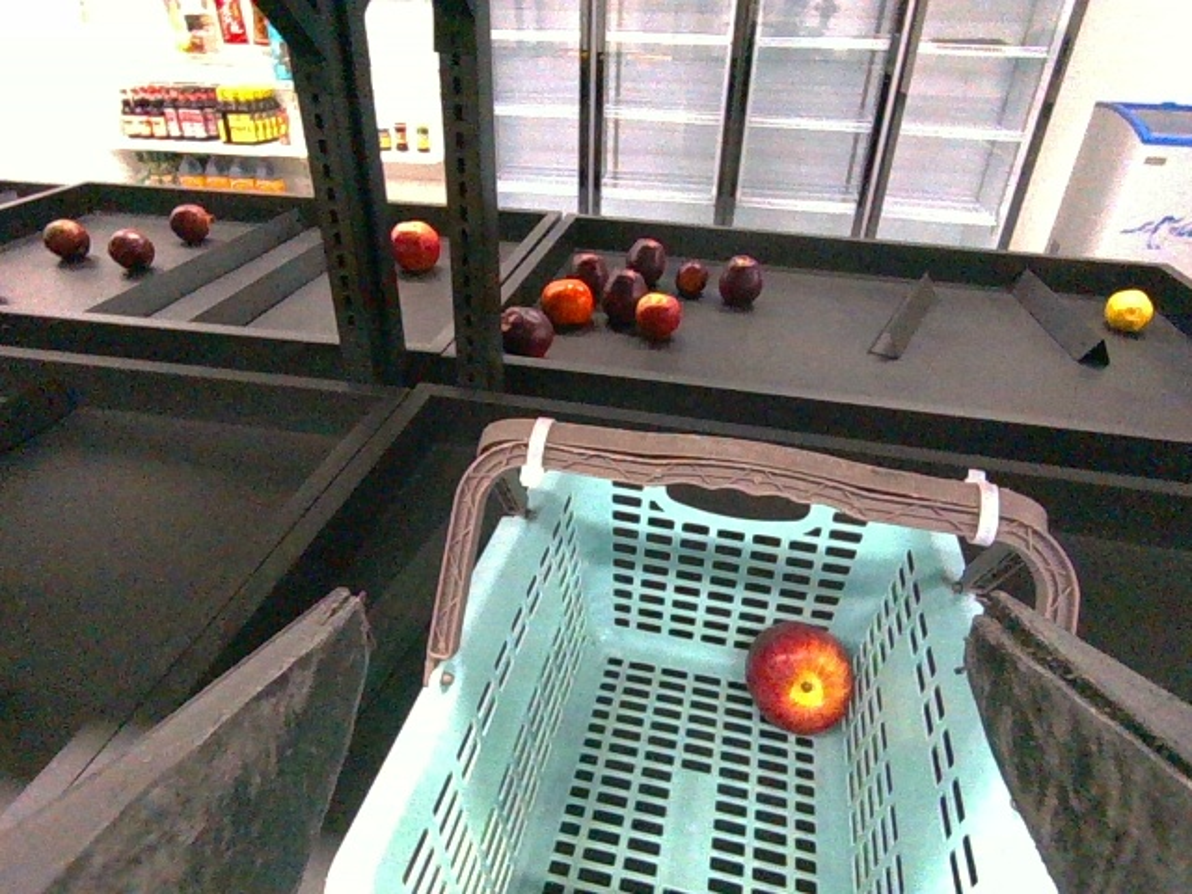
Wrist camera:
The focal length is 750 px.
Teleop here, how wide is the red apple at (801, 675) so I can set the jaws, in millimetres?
about 76 mm
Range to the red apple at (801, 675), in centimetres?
about 53.3 cm
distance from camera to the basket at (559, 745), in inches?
about 21.3 in
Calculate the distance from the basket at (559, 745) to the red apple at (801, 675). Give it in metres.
about 0.183 m
